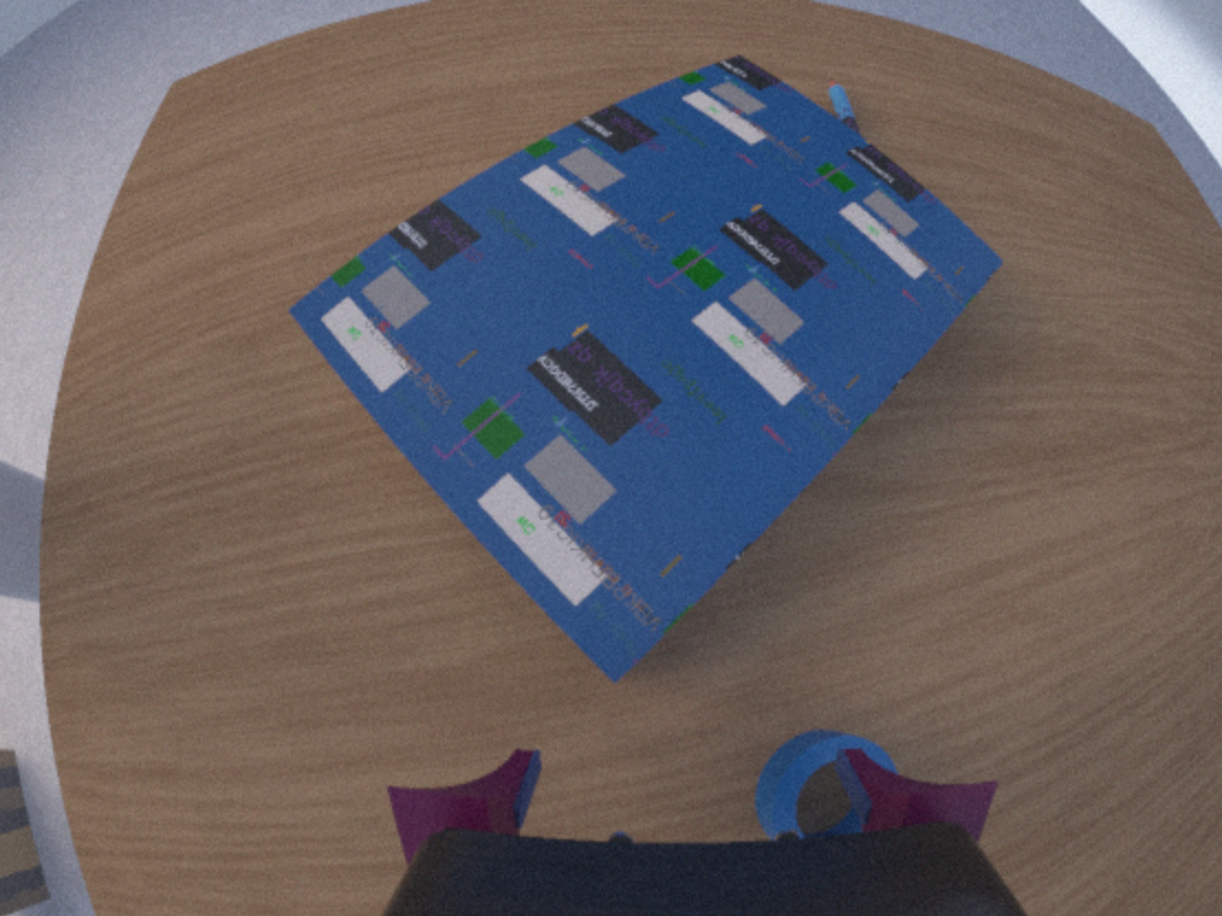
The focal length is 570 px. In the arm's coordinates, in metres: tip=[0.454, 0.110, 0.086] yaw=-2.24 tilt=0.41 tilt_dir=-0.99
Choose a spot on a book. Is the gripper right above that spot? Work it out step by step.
Book: at (646, 337)
Going straight down, the gripper lands at: (675, 748)
Gap right in the image ≈ -0.016 m
Gap up in the image ≈ 0.131 m
Image right, in the arm's axes = (cos(yaw), sin(yaw)) = (cos(-2.24), sin(-2.24)) = (-0.620, -0.784)
Image up, in the arm's axes = (-sin(yaw), cos(yaw)) = (0.784, -0.620)
Move = gap right * image right + gap up * image up = -0.016 * (-0.620, -0.784) + 0.131 * (0.784, -0.620) = (0.113, -0.069) m
Goal = tip + move = (0.454, 0.110) + (0.113, -0.069) = (0.567, 0.041) m
Distance to move = sqrt(0.113^2 + (-0.069)^2) = 0.132 m
Lined up (within 0.02 m)? 0.132 >= 0.02, so no
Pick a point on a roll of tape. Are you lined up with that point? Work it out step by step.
Roll of tape: at (795, 767)
Going straight down, the gripper lands at: (675, 748)
Gap right in the image ≈ 0.036 m
Gap up in the image ≈ -0.005 m
Image right, in the arm's axes = (cos(yaw), sin(yaw)) = (cos(-2.24), sin(-2.24)) = (-0.620, -0.784)
Image up, in the arm's axes = (-sin(yaw), cos(yaw)) = (0.784, -0.620)
Move = gap right * image right + gap up * image up = 0.036 * (-0.620, -0.784) + (-0.005) * (0.784, -0.620) = (-0.026, -0.025) m
Goal = tip + move = (0.454, 0.110) + (-0.026, -0.025) = (0.428, 0.085) m
Distance to move = sqrt((-0.026)^2 + (-0.025)^2) = 0.036 m
Lined up (within 0.02 m)? 0.036 >= 0.02, so no
